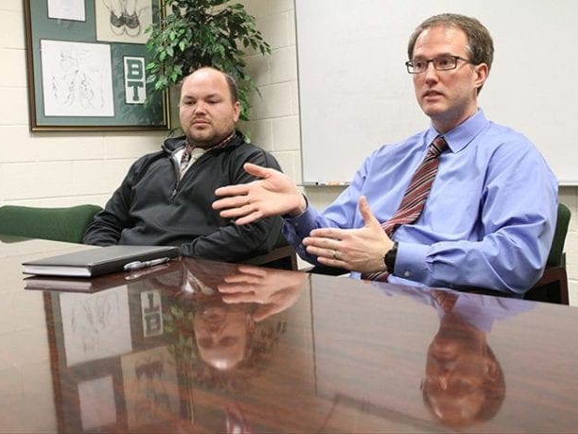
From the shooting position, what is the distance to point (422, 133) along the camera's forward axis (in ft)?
6.85

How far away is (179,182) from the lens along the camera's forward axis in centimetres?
265

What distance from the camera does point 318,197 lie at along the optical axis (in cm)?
383

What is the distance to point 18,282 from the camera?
4.52 feet

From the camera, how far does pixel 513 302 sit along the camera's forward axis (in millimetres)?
1015

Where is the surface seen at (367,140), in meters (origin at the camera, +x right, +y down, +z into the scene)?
(0.39, -0.38, 3.51)

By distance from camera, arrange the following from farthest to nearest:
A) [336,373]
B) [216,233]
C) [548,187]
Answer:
1. [216,233]
2. [548,187]
3. [336,373]

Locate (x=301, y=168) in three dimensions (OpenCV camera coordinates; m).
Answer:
(0.07, -0.27, 3.88)

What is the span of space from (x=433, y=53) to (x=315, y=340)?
4.39 feet

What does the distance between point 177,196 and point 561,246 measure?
1.38 meters

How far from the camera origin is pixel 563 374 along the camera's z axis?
2.22ft

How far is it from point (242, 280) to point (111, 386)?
1.90 ft

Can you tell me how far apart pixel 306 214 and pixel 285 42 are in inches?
88.1

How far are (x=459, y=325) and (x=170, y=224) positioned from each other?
1.83 m

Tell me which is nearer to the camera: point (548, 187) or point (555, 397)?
point (555, 397)

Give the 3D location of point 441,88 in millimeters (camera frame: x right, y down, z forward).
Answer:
(422, -355, 1938)

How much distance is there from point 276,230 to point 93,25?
221 centimetres

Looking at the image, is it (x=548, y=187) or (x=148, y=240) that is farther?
(x=148, y=240)

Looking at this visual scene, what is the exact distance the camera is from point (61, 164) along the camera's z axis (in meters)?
3.89

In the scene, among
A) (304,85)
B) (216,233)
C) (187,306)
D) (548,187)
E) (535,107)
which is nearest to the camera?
(187,306)

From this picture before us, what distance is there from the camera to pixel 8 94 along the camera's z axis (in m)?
3.69

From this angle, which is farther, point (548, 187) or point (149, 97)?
point (149, 97)

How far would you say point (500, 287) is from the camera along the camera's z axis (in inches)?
63.9
